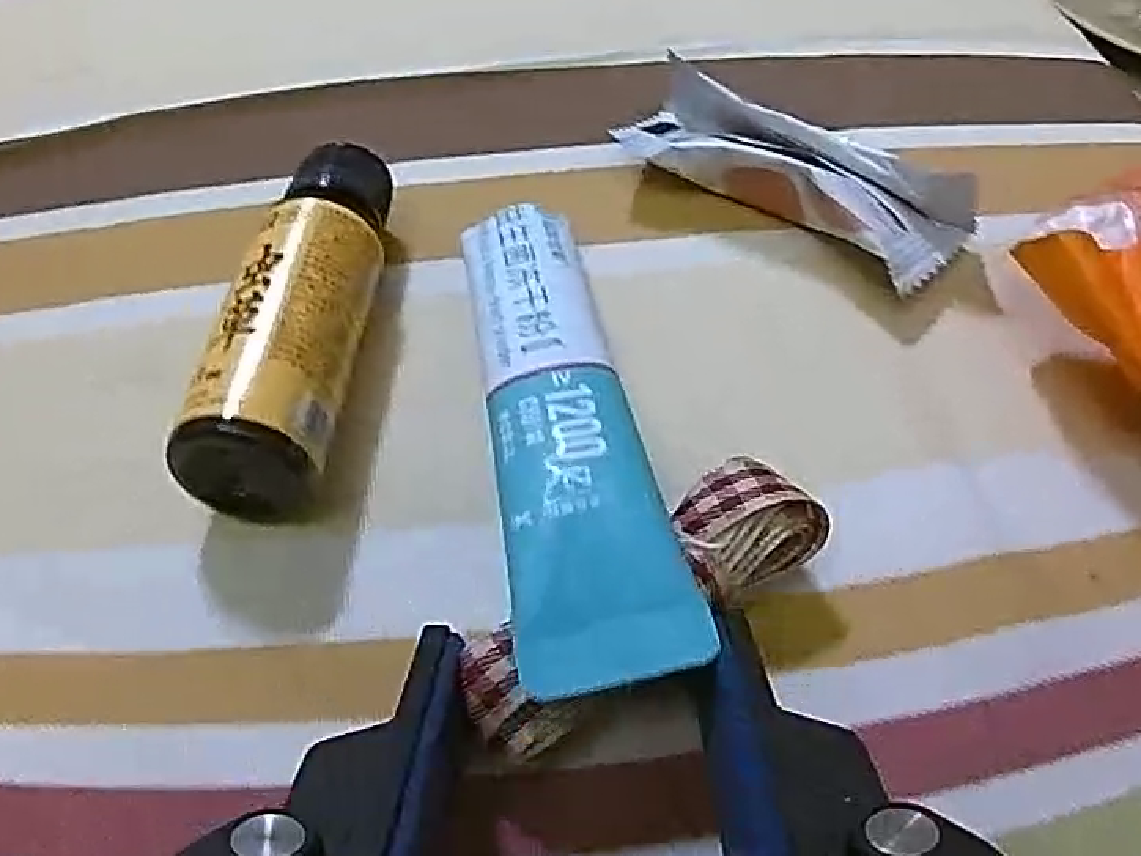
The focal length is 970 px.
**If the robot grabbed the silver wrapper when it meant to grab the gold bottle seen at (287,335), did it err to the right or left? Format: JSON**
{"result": "right"}

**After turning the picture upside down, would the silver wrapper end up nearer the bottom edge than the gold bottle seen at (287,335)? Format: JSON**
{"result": "yes"}

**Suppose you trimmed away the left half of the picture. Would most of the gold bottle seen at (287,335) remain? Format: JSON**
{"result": "no"}

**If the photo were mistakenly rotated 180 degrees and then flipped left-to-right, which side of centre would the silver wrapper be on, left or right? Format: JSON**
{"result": "right"}

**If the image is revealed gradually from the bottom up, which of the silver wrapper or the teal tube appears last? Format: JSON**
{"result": "the silver wrapper"}

